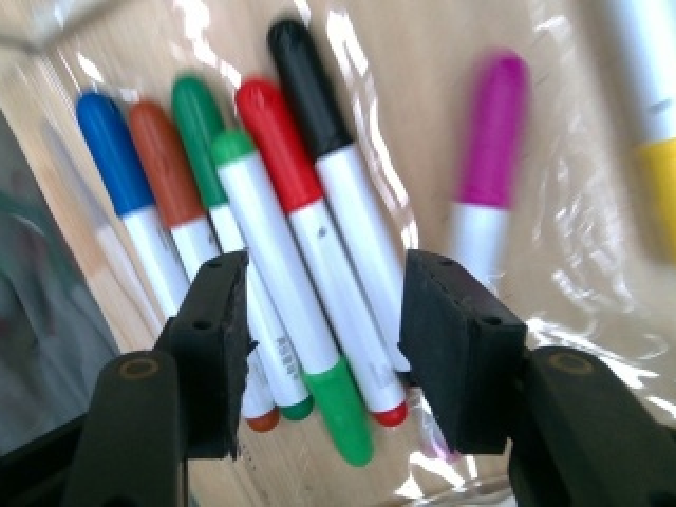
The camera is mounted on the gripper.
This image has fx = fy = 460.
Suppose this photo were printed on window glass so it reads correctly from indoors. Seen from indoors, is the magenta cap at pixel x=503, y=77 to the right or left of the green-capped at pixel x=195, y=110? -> Right.
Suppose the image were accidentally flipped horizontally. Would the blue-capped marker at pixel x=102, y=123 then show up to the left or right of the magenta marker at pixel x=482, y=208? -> Right.
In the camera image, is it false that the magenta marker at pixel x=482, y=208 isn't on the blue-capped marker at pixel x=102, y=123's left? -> No.
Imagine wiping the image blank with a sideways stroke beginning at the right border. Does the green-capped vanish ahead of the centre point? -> No.
